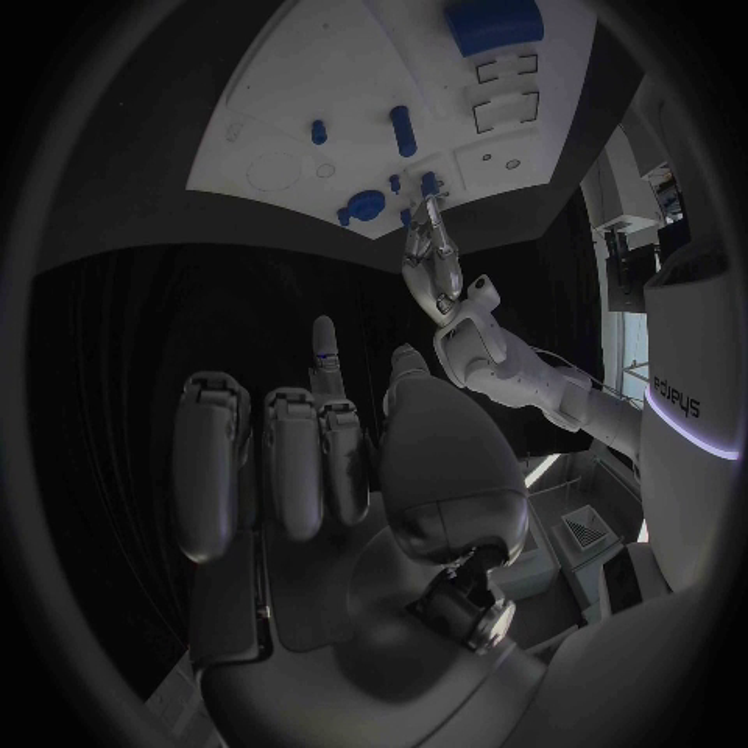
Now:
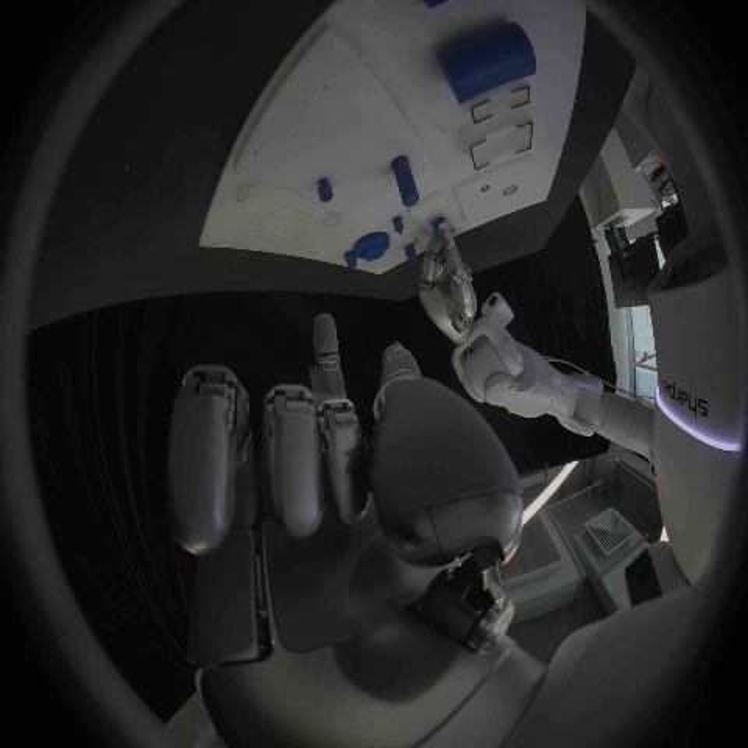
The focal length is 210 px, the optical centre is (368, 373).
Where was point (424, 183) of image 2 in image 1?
[424, 141]
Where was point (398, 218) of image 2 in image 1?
[395, 177]
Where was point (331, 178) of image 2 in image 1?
[326, 120]
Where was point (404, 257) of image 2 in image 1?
[399, 223]
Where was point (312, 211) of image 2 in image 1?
[305, 157]
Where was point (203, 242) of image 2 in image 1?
[191, 185]
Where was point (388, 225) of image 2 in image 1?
[385, 183]
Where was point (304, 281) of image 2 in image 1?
[294, 238]
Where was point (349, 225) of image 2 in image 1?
[344, 178]
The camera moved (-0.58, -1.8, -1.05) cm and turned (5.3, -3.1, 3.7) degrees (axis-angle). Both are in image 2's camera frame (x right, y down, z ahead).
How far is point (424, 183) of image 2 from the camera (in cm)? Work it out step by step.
Same point in image 1: (424, 141)
Lens distortion: too large to triangulate
Depth ≈ 20.6 cm
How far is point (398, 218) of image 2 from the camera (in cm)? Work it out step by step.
Same point in image 1: (395, 177)
Lens distortion: too large to triangulate
Depth ≈ 26.9 cm
